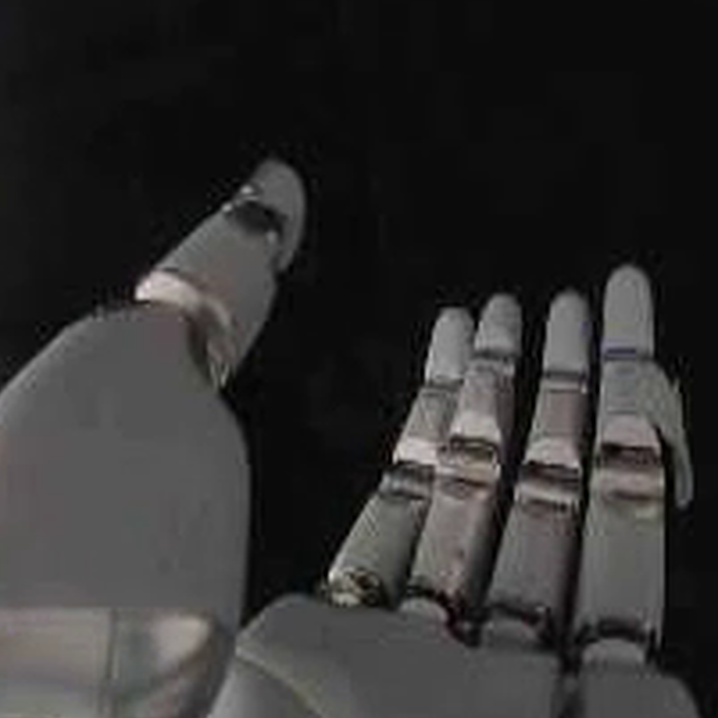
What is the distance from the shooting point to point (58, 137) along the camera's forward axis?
0.76 metres

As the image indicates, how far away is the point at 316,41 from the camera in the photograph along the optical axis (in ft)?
1.95

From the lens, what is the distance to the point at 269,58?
620 mm

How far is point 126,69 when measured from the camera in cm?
71.5

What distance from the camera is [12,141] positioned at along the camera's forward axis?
80.9 cm

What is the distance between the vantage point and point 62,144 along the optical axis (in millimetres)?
758

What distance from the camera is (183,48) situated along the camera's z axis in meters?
0.68

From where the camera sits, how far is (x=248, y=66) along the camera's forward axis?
0.63 meters

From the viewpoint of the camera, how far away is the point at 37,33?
80.2 cm

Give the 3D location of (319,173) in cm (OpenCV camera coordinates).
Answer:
(-4.7, -18.5, 58.7)
